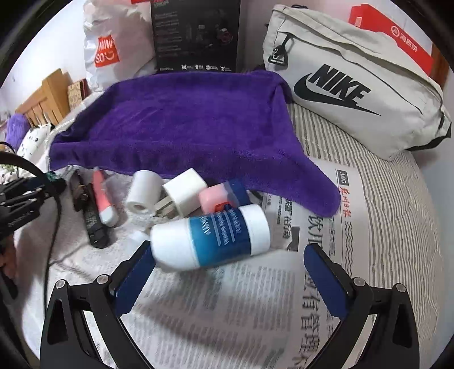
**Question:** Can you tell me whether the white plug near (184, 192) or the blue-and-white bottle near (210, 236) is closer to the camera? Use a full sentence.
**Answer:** Looking at the white plug near (184, 192) and the blue-and-white bottle near (210, 236), what sits nearer the lens is the blue-and-white bottle.

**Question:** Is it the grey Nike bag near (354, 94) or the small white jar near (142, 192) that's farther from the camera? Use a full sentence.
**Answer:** Out of the grey Nike bag near (354, 94) and the small white jar near (142, 192), the one further from the camera is the grey Nike bag.

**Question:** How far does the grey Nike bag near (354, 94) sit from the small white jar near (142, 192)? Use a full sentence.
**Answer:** The vector from the small white jar near (142, 192) to the grey Nike bag near (354, 94) has a length of 295 mm.

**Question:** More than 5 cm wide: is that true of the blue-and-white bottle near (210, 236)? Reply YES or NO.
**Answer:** NO

